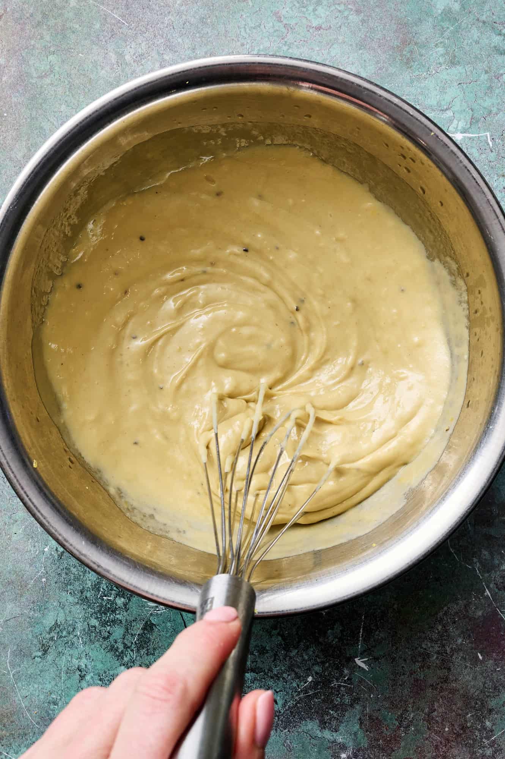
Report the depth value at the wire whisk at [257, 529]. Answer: around 322 mm
